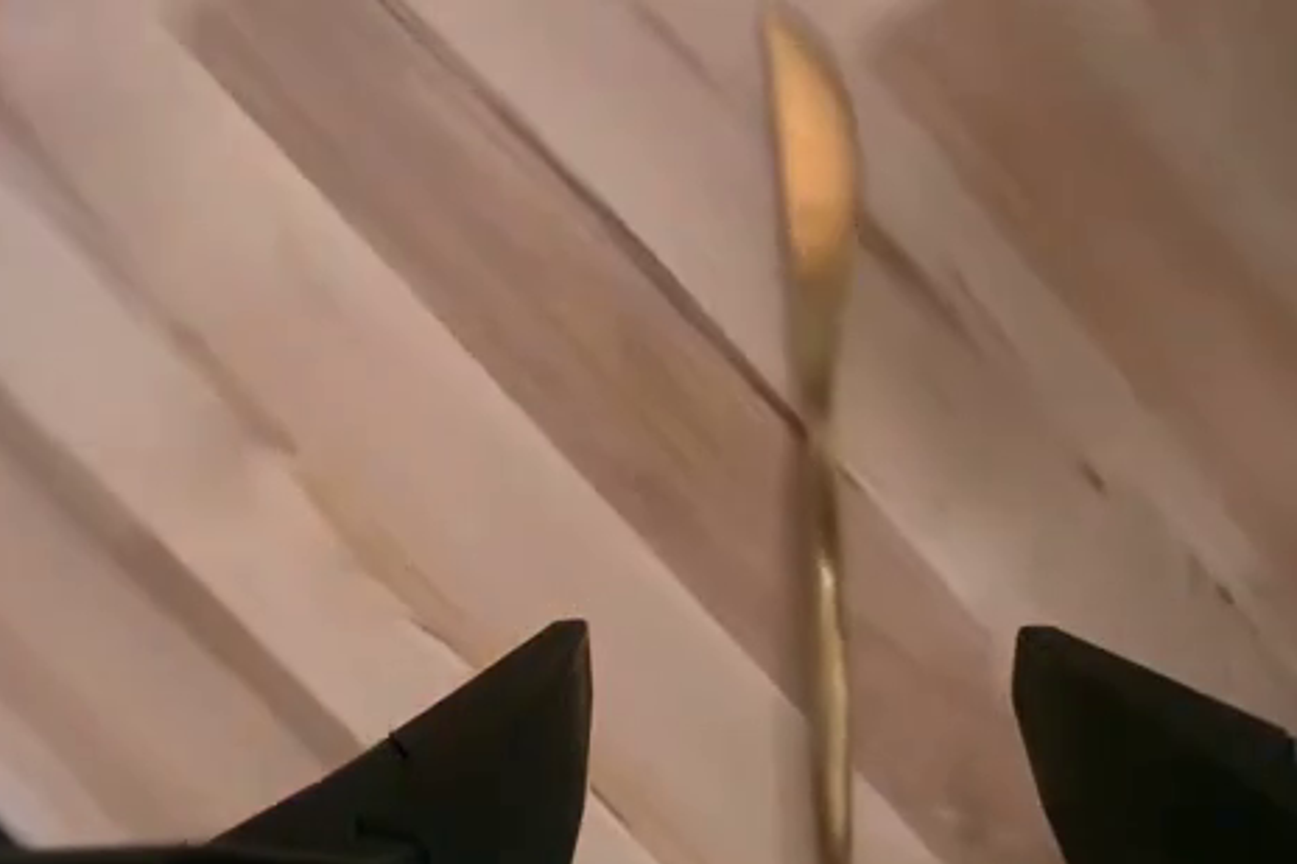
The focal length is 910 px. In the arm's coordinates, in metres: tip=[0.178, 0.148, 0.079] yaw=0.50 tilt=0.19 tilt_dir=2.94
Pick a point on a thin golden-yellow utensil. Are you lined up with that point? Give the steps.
Thin golden-yellow utensil: pixel (814, 121)
Going straight down, the gripper lands at: (853, 493)
Error right in the picture ≈ -0.010 m
Error up in the picture ≈ 0.074 m
Picture right, in the arm's axes = (cos(yaw), sin(yaw)) = (cos(0.50), sin(0.50)) = (0.878, 0.479)
Picture up, in the arm's axes = (-sin(yaw), cos(yaw)) = (-0.479, 0.878)
Move = error right × picture right + error up × picture up = -0.010 × (0.878, 0.479) + 0.074 × (-0.479, 0.878) = (-0.044, 0.060) m
Target = tip + move = (0.178, 0.148) + (-0.044, 0.060) = (0.134, 0.208) m
Length of the move = √((-0.044)² + 0.060²) = 0.074 m
Lined up (within 0.02 m)? 0.074 ≥ 0.02, so no
